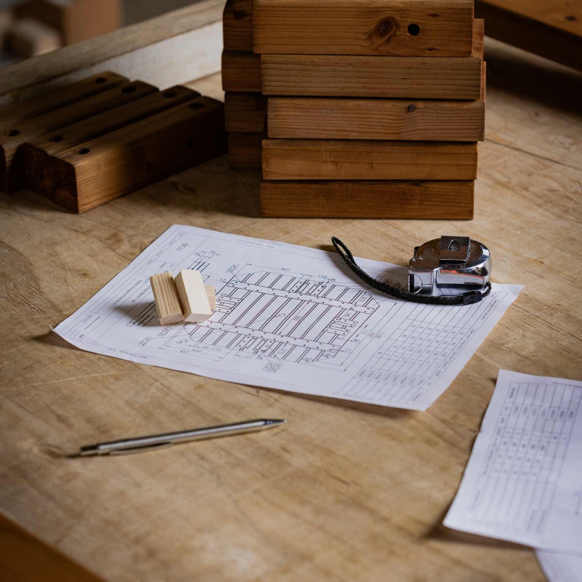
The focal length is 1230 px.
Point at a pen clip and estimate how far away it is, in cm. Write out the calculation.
Position in the image: (141, 449)
Opposite edges: (108, 453), (173, 443)
Size in the image = sqrt((173 - 108)**2 + (453 - 443)**2) = 66 px
Actual size ~ 4.3 cm
Depth = focal length * actual size / size in the image = 1230 * 4.3 / 66 = 80.1 cm
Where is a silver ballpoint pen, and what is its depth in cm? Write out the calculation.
Position in the image: (175, 437)
Opposite edges: (75, 455), (285, 420)
Size in the image = sqrt((285 - 75)**2 + (455 - 420)**2) = 213 px
Actual size ~ 14.1 cm
Depth = focal length * actual size / size in the image = 1230 * 14.1 / 213 = 81.4 cm
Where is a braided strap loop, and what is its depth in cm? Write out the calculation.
Position in the image: (402, 293)
Opposite edges: (333, 245), (477, 302)
Size in the image = sqrt((477 - 333)**2 + (302 - 245)**2) = 155 px
Actual size ~ 11.9 cm
Depth = focal length * actual size / size in the image = 1230 * 11.9 / 155 = 94.4 cm
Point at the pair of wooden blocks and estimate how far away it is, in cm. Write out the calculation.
Position in the image: (182, 297)
Opposite edges: (151, 288), (215, 307)
Size in the image = sqrt((215 - 151)**2 + (307 - 288)**2) = 67 px
Actual size ~ 5.0 cm
Depth = focal length * actual size / size in the image = 1230 * 5.0 / 67 = 91.8 cm
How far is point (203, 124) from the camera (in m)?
1.142
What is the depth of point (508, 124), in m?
1.223
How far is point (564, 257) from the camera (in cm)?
100.6
